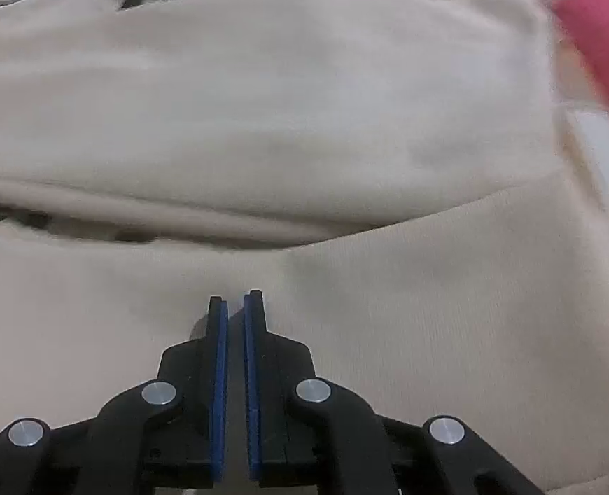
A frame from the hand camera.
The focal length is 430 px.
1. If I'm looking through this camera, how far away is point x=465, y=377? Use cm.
11.3 cm
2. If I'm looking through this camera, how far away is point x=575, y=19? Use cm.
23.4 cm
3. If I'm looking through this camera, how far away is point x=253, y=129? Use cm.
15.3 cm
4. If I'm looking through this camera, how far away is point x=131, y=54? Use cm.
20.5 cm
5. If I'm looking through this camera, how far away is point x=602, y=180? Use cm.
14.9 cm
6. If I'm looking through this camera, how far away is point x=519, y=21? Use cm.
19.7 cm
